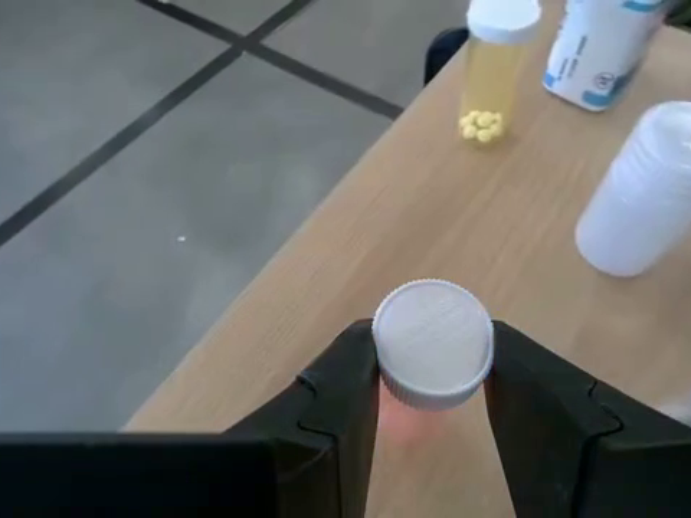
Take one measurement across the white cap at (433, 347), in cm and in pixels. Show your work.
Physical size ≈ 2.8 cm
Edges: (433, 279), (433, 410)
Size in the image = 410 − 279 = 131 px
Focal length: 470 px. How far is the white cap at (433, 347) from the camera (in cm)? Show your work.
Distance from the camera = focal length × physical size / size in the image = 470 × 2.8 / 131 = 10.0 cm
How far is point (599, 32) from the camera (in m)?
0.199
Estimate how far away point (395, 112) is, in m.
1.588
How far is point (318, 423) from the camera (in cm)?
6.0
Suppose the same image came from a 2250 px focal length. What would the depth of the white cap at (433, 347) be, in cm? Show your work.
Distance from the camera = focal length × physical size / size in the image = 2250 × 2.8 / 131 = 48.1 cm
